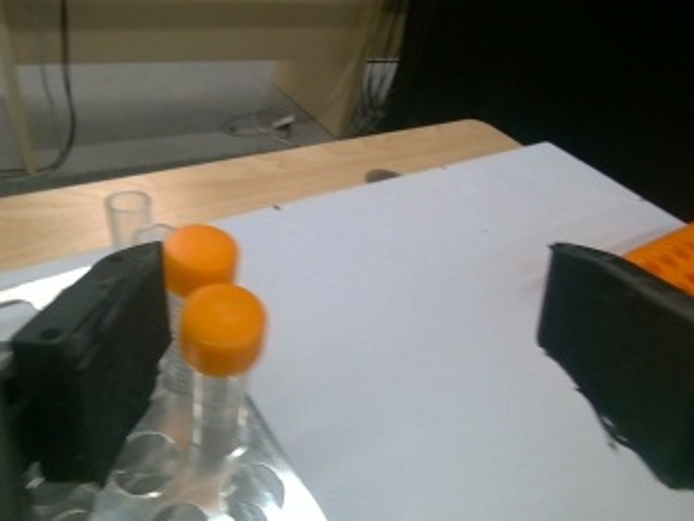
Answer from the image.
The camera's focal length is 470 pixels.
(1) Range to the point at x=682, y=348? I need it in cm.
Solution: 7.1cm.
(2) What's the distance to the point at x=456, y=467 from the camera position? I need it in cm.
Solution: I'd estimate 24.0cm.
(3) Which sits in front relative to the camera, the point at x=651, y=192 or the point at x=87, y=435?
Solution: The point at x=87, y=435 is in front.
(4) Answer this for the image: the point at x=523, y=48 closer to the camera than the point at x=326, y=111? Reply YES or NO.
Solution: YES
